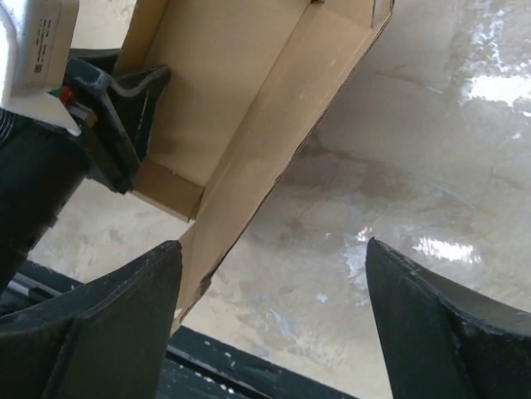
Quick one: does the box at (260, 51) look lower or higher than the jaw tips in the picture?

Higher.

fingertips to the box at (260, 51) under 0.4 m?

Yes.

